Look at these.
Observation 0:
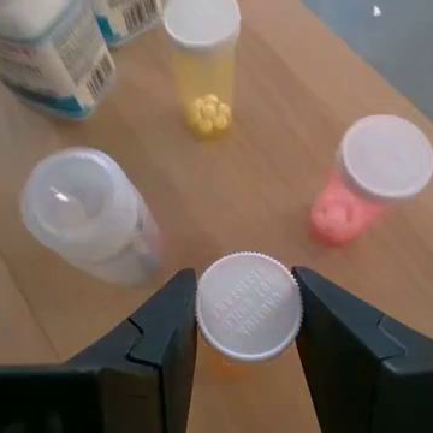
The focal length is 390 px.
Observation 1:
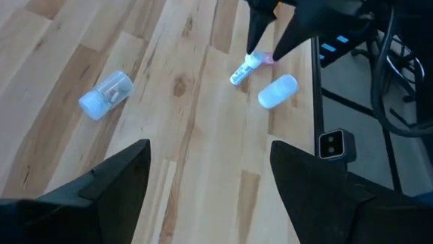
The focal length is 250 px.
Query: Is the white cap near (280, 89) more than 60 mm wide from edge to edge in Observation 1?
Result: No.
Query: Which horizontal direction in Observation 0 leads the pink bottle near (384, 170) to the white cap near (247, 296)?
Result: Left.
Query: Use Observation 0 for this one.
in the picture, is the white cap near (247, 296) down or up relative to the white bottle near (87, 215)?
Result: Down.
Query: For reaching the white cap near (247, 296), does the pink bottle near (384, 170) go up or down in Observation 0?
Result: Down.
